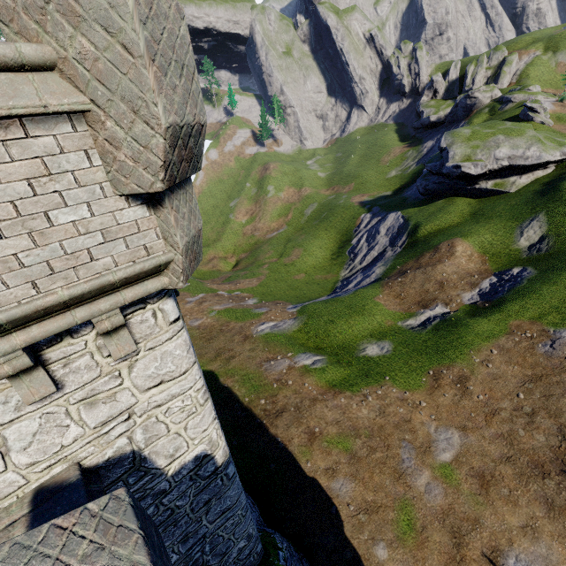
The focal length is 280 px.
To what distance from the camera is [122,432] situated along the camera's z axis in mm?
4621

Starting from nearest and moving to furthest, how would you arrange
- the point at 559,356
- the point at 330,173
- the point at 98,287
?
1. the point at 98,287
2. the point at 559,356
3. the point at 330,173

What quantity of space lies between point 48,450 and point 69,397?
2.70 feet

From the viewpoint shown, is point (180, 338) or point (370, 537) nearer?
point (180, 338)

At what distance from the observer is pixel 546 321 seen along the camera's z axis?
18.8m

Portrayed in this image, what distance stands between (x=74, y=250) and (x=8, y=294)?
70cm

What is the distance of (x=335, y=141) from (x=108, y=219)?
85.4m

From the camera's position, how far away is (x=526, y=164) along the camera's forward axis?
1182 inches

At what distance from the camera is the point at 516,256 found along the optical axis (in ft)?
83.2

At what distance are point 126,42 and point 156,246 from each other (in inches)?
77.4

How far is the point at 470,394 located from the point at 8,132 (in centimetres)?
2122

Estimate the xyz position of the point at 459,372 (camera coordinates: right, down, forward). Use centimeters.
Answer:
(1119, 569, 1795)

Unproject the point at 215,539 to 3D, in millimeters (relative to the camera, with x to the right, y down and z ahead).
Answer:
(-1779, 6732, 7441)

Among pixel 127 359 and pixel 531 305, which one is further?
pixel 531 305

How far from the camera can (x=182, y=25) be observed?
126 inches

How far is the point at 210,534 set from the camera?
7242 millimetres

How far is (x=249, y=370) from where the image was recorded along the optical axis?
22.0 meters

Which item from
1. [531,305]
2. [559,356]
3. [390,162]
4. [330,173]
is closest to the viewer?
[559,356]

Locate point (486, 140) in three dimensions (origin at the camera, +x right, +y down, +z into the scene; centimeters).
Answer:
(2307, -1617, 3203)

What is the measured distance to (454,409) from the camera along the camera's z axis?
16.5 meters

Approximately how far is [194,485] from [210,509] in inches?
49.8

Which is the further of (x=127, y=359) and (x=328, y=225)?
(x=328, y=225)

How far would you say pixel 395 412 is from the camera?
16.9 meters
